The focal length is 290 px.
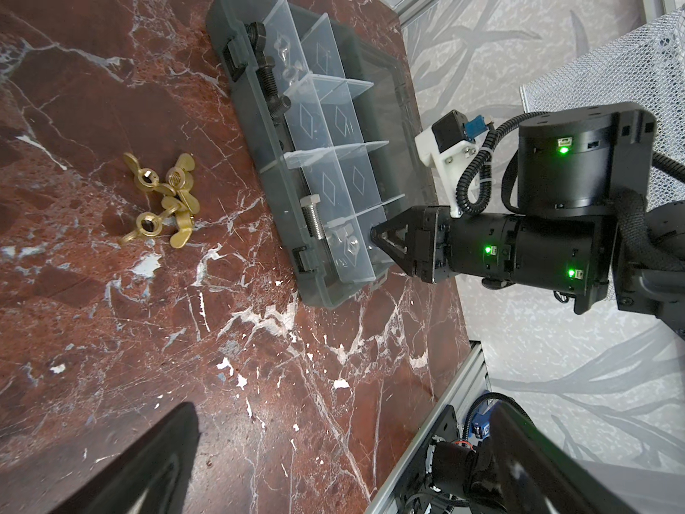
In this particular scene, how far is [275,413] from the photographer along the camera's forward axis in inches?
11.37

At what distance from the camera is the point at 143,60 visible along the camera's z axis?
9.55 inches

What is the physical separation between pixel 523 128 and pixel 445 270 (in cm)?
12.6

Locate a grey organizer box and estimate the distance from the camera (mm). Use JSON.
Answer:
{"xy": [315, 294], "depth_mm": 301}

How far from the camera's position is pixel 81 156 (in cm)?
20.6

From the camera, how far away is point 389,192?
1.404 ft

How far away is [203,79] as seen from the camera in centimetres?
27.8

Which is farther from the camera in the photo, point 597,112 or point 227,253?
point 227,253

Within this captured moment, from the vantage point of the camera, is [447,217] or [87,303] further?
[447,217]

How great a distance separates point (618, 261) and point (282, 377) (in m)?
0.292

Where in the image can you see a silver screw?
(310, 217)

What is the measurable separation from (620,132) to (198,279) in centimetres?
31.3

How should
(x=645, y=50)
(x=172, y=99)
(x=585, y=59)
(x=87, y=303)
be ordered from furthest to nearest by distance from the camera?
(x=585, y=59) → (x=645, y=50) → (x=172, y=99) → (x=87, y=303)

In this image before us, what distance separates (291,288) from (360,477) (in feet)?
0.790

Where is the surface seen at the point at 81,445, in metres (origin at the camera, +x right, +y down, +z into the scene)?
(-0.168, 0.113, 0.188)

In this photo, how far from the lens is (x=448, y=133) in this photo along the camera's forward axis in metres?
0.269

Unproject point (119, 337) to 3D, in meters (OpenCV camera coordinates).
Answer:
(-0.159, 0.054, 0.209)

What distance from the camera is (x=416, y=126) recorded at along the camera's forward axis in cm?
59.9

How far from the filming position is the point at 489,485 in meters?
0.377
